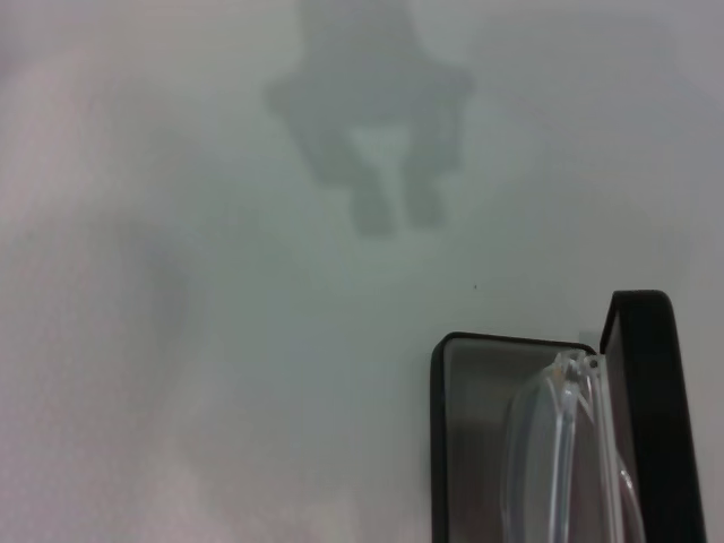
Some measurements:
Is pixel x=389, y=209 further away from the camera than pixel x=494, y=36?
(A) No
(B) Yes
A
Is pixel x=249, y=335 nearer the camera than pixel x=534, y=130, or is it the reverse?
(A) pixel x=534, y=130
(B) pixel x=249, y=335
B
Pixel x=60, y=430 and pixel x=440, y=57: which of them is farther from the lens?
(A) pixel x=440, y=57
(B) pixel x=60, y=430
A
